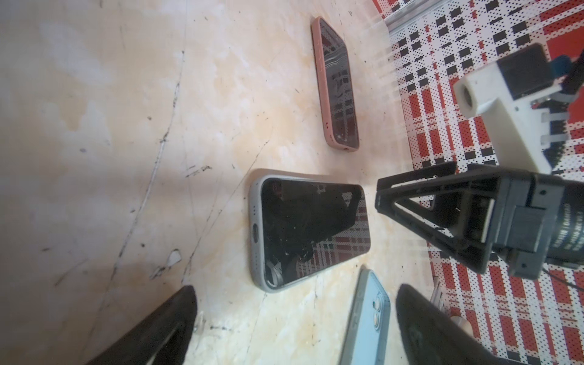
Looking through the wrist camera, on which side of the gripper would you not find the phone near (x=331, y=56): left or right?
left

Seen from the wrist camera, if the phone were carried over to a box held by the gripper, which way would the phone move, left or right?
left

